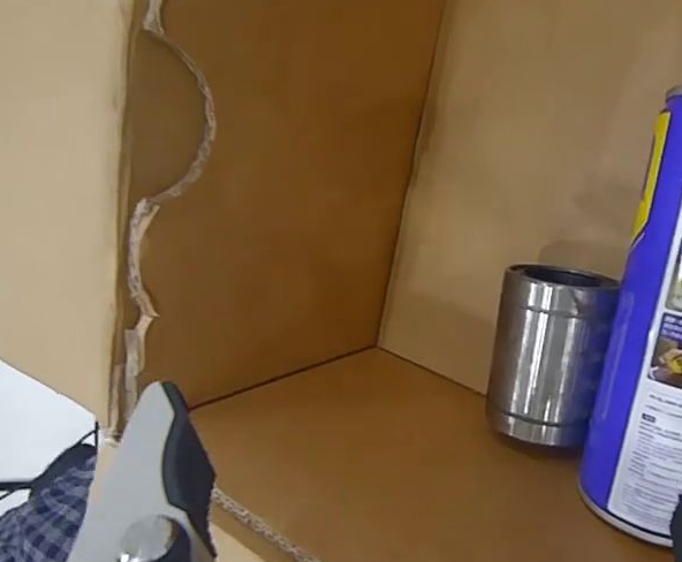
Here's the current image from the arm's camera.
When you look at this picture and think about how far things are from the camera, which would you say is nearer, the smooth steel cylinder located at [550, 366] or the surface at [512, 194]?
the smooth steel cylinder located at [550, 366]
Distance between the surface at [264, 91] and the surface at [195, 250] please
approx. 6.5cm
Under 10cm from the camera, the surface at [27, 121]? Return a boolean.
false
